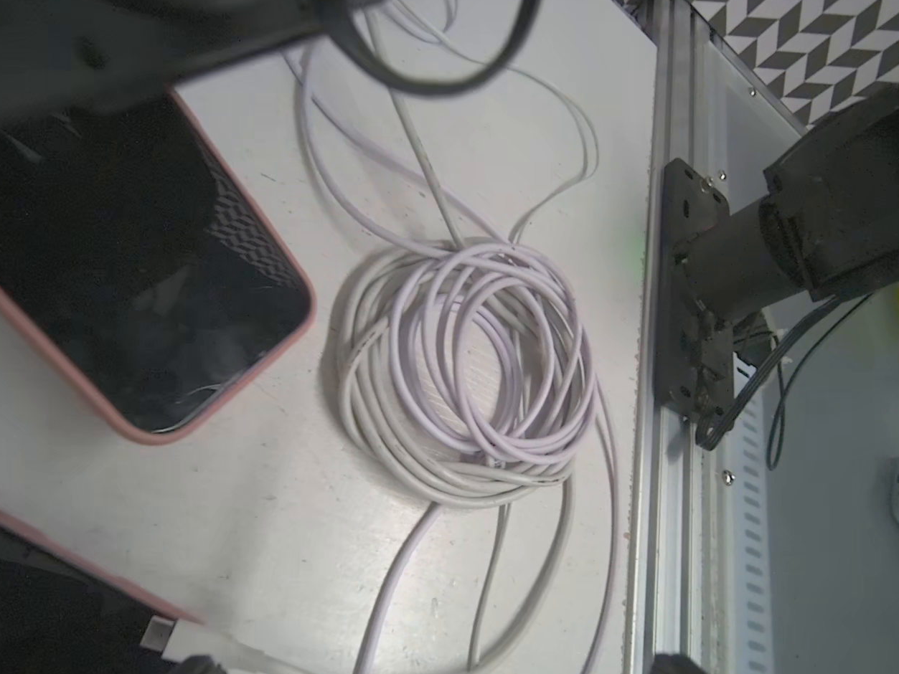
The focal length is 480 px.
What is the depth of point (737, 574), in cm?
29.7
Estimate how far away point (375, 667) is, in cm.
18.6
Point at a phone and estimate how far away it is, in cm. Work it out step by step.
Position in the image: (94, 217)
Edge pixels: (20, 329), (219, 159)
Apparent span = √((219 - 20)² + (329 - 159)²) = 262 px
Physical span ≈ 7.0 cm
Depth = focal length × physical span / apparent span = 480 × 7.0 / 262 = 12.8 cm
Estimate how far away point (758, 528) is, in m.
0.32
